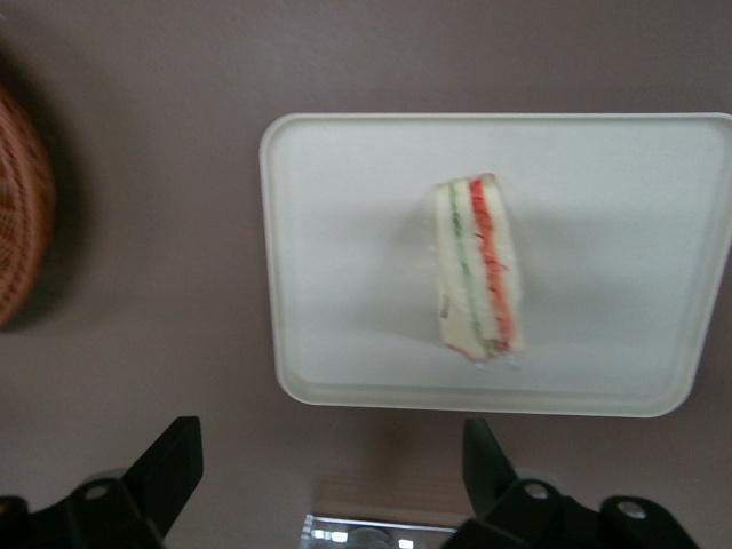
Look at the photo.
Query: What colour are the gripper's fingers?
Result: Black
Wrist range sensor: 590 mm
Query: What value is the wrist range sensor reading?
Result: 590 mm
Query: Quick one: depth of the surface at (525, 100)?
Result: 336 millimeters
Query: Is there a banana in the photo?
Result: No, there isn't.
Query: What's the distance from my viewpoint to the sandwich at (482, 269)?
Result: 339 millimeters
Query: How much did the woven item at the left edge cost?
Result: The photo can't show what it cost.
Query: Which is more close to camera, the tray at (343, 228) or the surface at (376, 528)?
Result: The tray at (343, 228)
